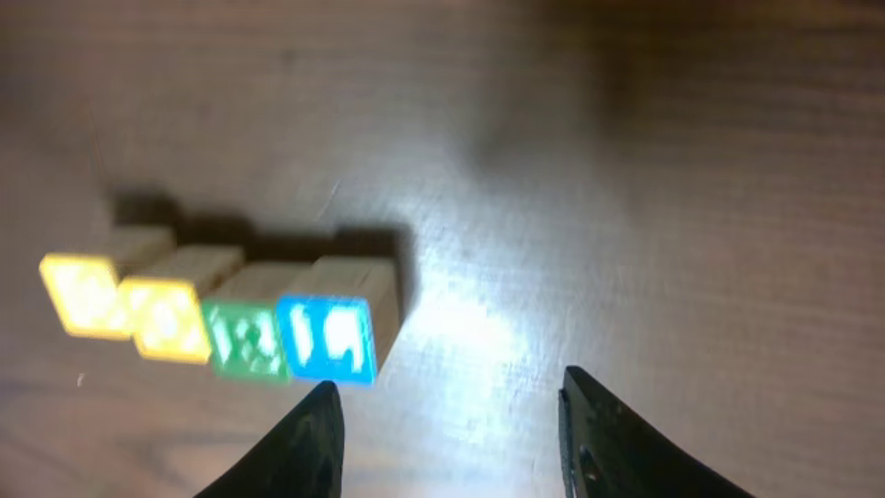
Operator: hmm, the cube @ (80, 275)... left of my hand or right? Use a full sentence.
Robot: With the gripper as reference, the cube @ (80, 275) sits to the left.
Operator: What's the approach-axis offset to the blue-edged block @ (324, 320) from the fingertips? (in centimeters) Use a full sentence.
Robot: Depth-wise, along the approach, the blue-edged block @ (324, 320) lies in front of the fingers by 4.5 centimeters.
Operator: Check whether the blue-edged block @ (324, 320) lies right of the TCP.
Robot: No.
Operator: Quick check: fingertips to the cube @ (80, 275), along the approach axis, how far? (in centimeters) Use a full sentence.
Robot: Only counting the approach direction, the cube @ (80, 275) is forward of the fingertip plane by 6.3 centimeters.
